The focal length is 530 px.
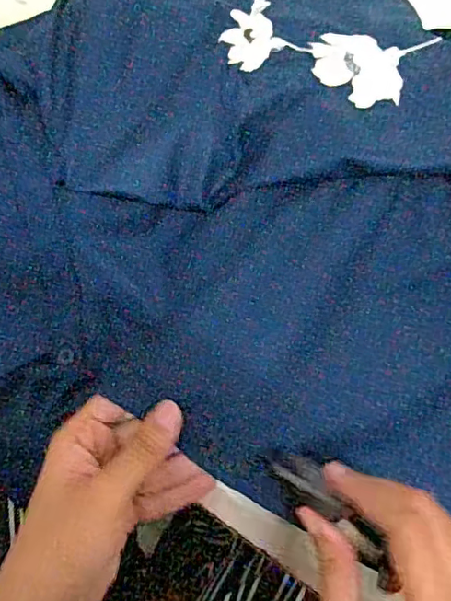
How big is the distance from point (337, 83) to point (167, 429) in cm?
28.7

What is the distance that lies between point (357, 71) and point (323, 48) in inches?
1.43

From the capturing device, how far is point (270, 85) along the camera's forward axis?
0.409m

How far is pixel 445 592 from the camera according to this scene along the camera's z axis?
0.245 meters

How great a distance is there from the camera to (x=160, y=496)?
0.301 m

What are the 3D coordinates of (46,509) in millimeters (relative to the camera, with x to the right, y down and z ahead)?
(-93, 106, 277)

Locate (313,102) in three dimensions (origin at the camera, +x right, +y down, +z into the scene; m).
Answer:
(0.065, -0.152, 0.407)

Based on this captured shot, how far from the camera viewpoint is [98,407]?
0.303m

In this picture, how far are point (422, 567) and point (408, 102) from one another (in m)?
0.305

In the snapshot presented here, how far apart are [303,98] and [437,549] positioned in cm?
30.5

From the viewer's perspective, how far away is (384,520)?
0.256 m

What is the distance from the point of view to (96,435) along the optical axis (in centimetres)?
29.7

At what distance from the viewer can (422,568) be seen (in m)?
0.247

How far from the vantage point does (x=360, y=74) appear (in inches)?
16.13

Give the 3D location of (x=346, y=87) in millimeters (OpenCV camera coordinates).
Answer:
(90, -163, 406)

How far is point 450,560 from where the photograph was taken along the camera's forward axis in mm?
256
